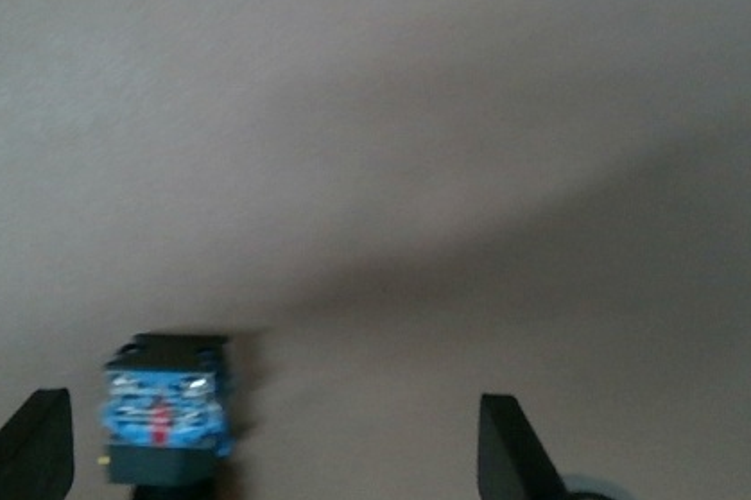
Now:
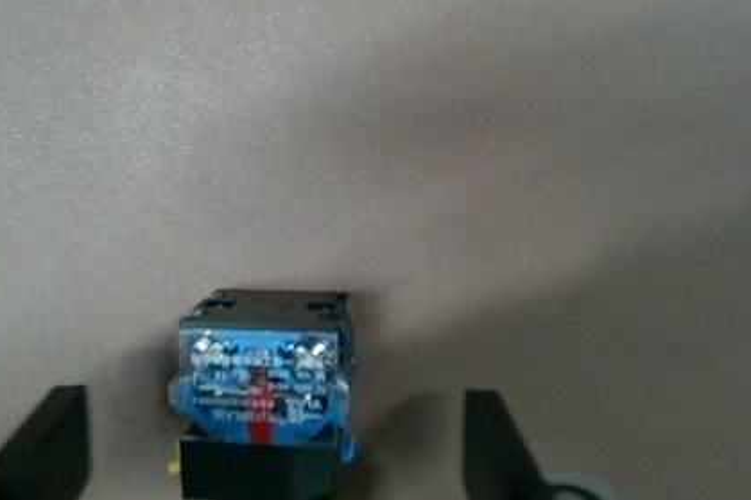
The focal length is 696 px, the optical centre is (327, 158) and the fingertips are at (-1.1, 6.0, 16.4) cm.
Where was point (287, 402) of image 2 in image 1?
[178, 419]
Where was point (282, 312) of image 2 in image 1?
[177, 357]
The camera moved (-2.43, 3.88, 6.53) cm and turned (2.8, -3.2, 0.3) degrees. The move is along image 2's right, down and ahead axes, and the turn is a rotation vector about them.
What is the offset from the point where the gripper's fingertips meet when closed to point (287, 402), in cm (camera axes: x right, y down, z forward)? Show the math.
In image 1: (178, 419)
Lens distortion: small
With the camera's turn undone = (178, 419) rotated by (-2.8, 3.2, -0.3) degrees = (217, 456)
Disparity in x = 217 - 287 = -70 px
Pixels from centre = 217 - 327 = -110 px
Depth = (focal length · move right - pixels from centre · move ahead) / disparity = (696 · (-2.43) - (-110) · 6.53) / (-70) = (-1691.28 - (-718.3)) / (-70) = -972.98 / (-70) = 13.9 cm
Right of the camera = (x - centre x) · depth / focal length = (287 - 327) · 13.9 / 696 = -0.8 cm
Down from the camera = (y - centre y) · depth / focal length = (402 - 158) · 13.9 / 696 = 4.9 cm
From the fingertips = (right, down, depth) - fingertips = (-0.8, 4.9, 13.9) - (-1.1, 6.0, 16.4) = (0.3, -1.1, -2.5) cm
Is that point where the fingertips would close? maybe
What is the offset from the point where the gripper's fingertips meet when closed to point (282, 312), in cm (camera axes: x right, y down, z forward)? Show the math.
In image 1: (177, 357)
Lens distortion: small
With the camera's turn undone = (177, 357) rotated by (-2.8, 3.2, -0.3) degrees = (216, 393)
Disparity in y = 393 - 312 = 81 px
Pixels from centre = 393 - 158 = 235 px
Depth = (focal length · move down - pixels from centre · move ahead) / disparity = (696 · 3.88 - 235 · 6.53) / 81 = (2700.48 - 1534.55) / 81 = 1165.93 / 81 = 14.4 cm
Right of the camera = (x - centre x) · depth / focal length = (282 - 327) · 14.4 / 696 = -0.9 cm
Down from the camera = (y - centre y) · depth / focal length = (312 - 158) · 14.4 / 696 = 3.2 cm
From the fingertips = (right, down, depth) - fingertips = (-0.9, 3.2, 14.4) - (-1.1, 6.0, 16.4) = (0.2, -2.8, -2.0) cm
Is that point where the fingertips would close? no
